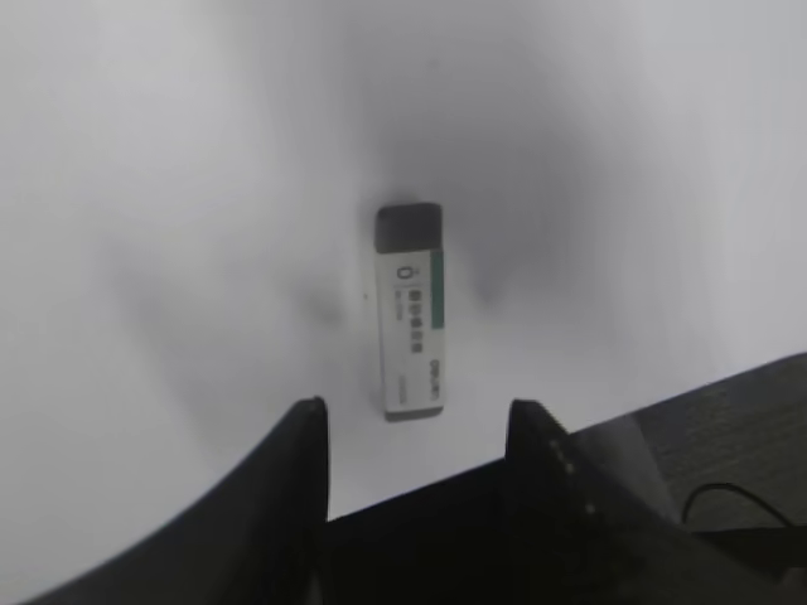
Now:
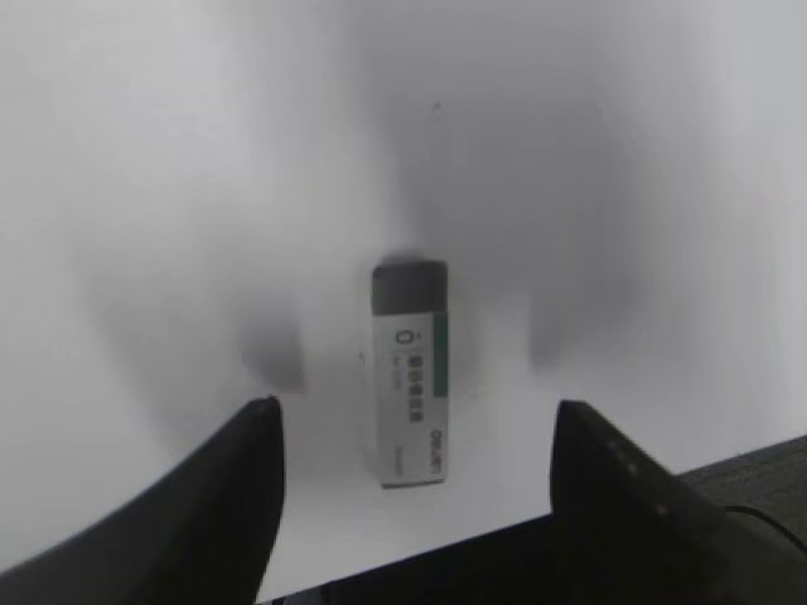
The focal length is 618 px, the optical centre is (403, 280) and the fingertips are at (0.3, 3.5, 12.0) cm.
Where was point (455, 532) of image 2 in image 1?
[449, 462]
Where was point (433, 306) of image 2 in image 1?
[430, 245]
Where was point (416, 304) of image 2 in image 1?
[415, 242]
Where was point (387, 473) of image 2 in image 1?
[393, 401]
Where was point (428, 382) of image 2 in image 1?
[426, 315]
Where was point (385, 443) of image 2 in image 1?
[390, 373]
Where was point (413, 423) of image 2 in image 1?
[415, 353]
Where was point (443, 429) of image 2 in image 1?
[440, 358]
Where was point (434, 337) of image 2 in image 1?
[431, 273]
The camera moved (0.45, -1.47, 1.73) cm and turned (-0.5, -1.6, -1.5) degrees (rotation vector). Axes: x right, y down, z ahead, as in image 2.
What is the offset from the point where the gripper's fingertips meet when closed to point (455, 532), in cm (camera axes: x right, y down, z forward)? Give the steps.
In image 1: (449, 462)
Lens distortion: small
Without the rotation = (449, 462) rotated by (0.5, 1.6, 1.5) degrees = (462, 458)
Parallax in y = 458 − 532 = -74 px
Pixels from centre = 458 − 280 = 178 px
Depth = (focal length × move down − pixels from centre × move ahead) ÷ parallax = (618 × (-1.47) − 178 × 1.73) ÷ (-74) = (-908.46 − 307.94) ÷ (-74) = -1216.4 ÷ (-74) = 16.4 cm
Right of the camera = (x − centre x) × depth ÷ focal length = (455 − 403) × 16.4 ÷ 618 = 1.4 cm
Down from the camera = (y − centre y) × depth ÷ focal length = (532 − 280) × 16.4 ÷ 618 = 6.7 cm
Offset = (right, down, depth) − fingertips = (1.4, 6.7, 16.4) − (0.3, 3.5, 12.0) = (1.1, 3.2, 4.4) cm
Would closing now pinch that exact spot? no
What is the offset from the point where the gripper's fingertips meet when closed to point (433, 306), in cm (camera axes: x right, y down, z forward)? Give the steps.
In image 1: (430, 245)
Lens distortion: small
Without the rotation = (430, 245) rotated by (0.5, 1.6, 1.5) degrees = (448, 240)
Parallax in y = 240 − 306 = -66 px
Pixels from centre = 240 − 280 = -40 px
Depth = (focal length × move down − pixels from centre × move ahead) ÷ parallax = (618 × (-1.47) − (-40) × 1.73) ÷ (-66) = (-908.46 − (-69.2)) ÷ (-66) = -839.26 ÷ (-66) = 12.7 cm
Right of the camera = (x − centre x) × depth ÷ focal length = (433 − 403) × 12.7 ÷ 618 = 0.6 cm
Down from the camera = (y − centre y) × depth ÷ focal length = (306 − 280) × 12.7 ÷ 618 = 0.5 cm
Offset = (right, down, depth) − fingertips = (0.6, 0.5, 12.7) − (0.3, 3.5, 12.0) = (0.3, -3.0, 0.7) cm
Would closing now pinch that exact spot? no
